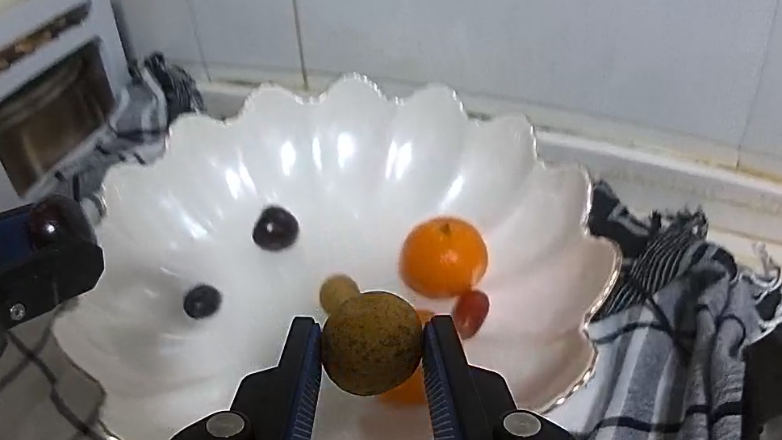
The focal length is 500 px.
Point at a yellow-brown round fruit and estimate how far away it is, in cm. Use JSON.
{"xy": [370, 345], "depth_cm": 11.2}
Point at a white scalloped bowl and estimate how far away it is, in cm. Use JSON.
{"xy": [361, 167], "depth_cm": 34.1}
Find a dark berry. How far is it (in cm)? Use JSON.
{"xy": [276, 228], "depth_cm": 29.8}
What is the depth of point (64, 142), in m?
0.39
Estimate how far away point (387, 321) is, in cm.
11.5
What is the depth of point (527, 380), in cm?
19.6
